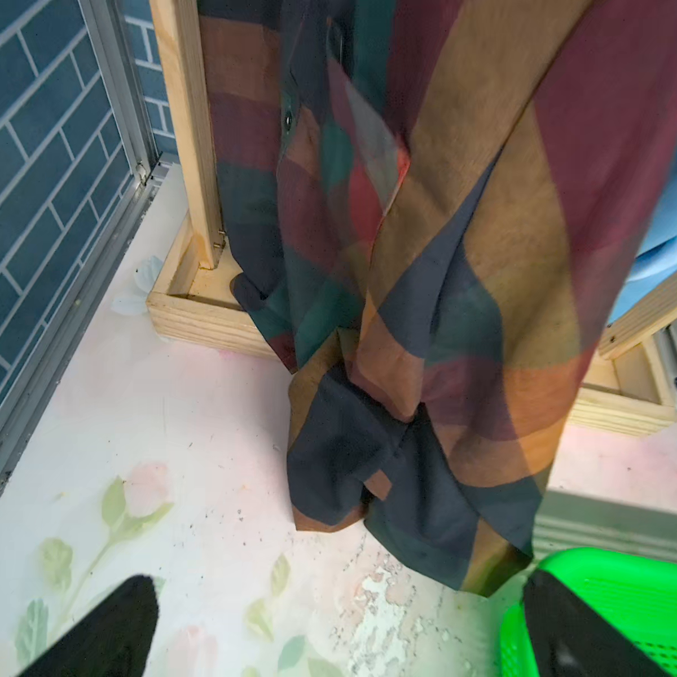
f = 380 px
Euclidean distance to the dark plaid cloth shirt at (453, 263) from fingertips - 12.2 centimeters
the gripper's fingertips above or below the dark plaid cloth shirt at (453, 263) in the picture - below
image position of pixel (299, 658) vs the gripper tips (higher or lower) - lower
